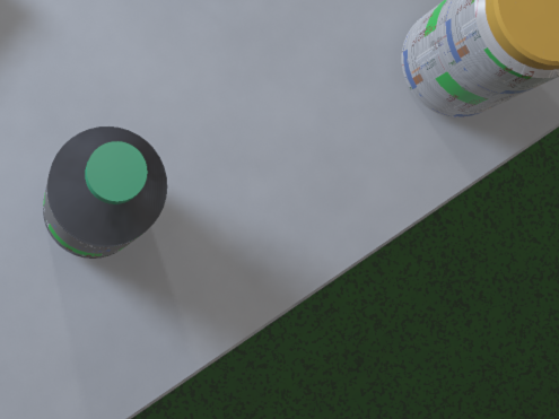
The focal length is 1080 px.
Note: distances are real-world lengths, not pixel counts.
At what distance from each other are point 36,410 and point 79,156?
20.1cm

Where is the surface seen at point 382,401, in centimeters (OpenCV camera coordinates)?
(15.8, 29.6, 167.7)

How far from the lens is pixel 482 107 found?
725mm

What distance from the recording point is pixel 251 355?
64.41 inches

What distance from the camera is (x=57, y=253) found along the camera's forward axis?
27.08 inches

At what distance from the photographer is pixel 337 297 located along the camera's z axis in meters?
1.678

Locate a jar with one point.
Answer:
(507, 31)

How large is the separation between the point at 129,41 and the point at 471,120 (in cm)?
24.6

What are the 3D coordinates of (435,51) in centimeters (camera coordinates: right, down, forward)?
(10.0, -10.1, 69.5)

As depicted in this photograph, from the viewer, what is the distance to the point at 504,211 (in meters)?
1.759

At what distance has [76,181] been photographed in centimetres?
55.1

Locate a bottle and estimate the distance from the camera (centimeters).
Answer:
(103, 191), 52.5 centimeters

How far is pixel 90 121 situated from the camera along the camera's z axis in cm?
70.2

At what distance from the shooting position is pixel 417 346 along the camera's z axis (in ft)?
5.577
